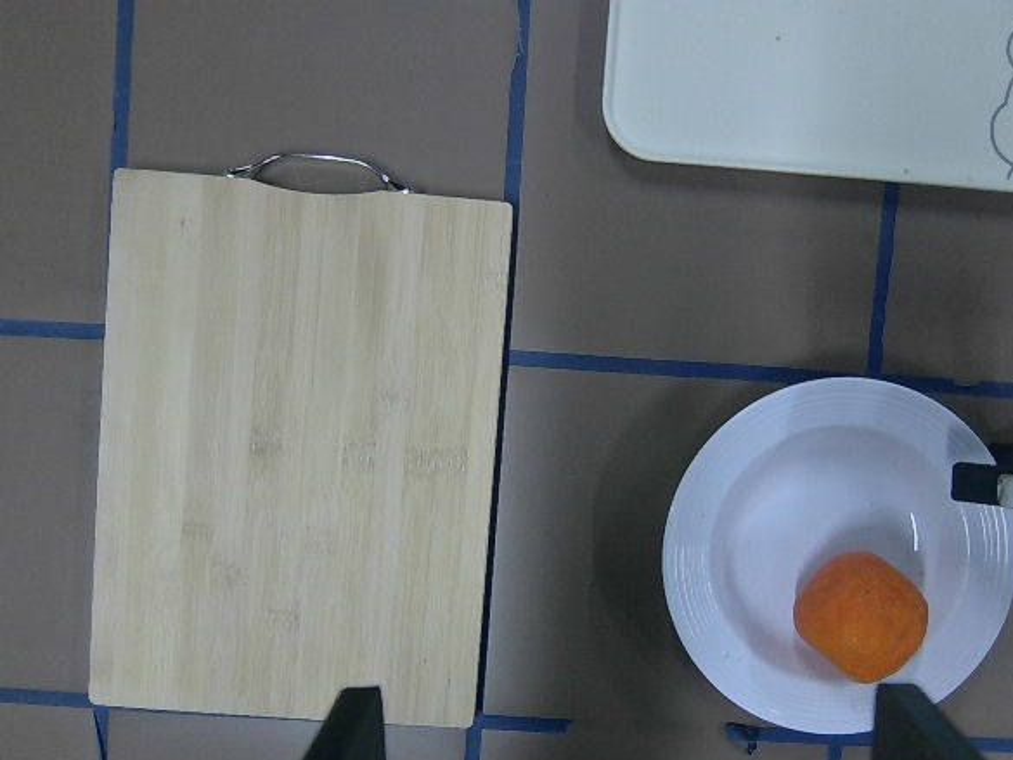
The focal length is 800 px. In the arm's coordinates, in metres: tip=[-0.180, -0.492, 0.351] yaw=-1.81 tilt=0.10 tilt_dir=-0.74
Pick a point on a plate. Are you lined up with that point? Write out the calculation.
Plate: pixel (833, 466)
Spot straight below the gripper: (556, 494)
Gap right in the image ~ 0.178 m
Gap up in the image ~ 0.014 m
Image right, in the arm's axes = (cos(yaw), sin(yaw)) = (cos(-1.81), sin(-1.81)) = (-0.237, -0.972)
Image up, in the arm's axes = (-sin(yaw), cos(yaw)) = (0.972, -0.237)
Move = gap right * image right + gap up * image up = 0.178 * (-0.237, -0.972) + 0.014 * (0.972, -0.237) = (-0.029, -0.176) m
New position = tip + move = (-0.180, -0.492) + (-0.029, -0.176) = (-0.209, -0.668) m
Distance to move = sqrt((-0.029)**2 + (-0.176)**2) = 0.178 m
Lined up (within 0.02 m)? 0.178 >= 0.02, so no
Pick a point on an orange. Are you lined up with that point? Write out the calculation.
Orange: pixel (859, 610)
Spot straight below the gripper: (556, 494)
Gap right in the image ~ 0.171 m
Gap up in the image ~ -0.063 m
Image right, in the arm's axes = (cos(yaw), sin(yaw)) = (cos(-1.81), sin(-1.81)) = (-0.237, -0.972)
Image up, in the arm's axes = (-sin(yaw), cos(yaw)) = (0.972, -0.237)
Move = gap right * image right + gap up * image up = 0.171 * (-0.237, -0.972) + (-0.063) * (0.972, -0.237) = (-0.102, -0.151) m
New position = tip + move = (-0.180, -0.492) + (-0.102, -0.151) = (-0.282, -0.643) m
Distance to move = sqrt((-0.102)**2 + (-0.151)**2) = 0.182 m
Lined up (within 0.02 m)? 0.182 >= 0.02, so no
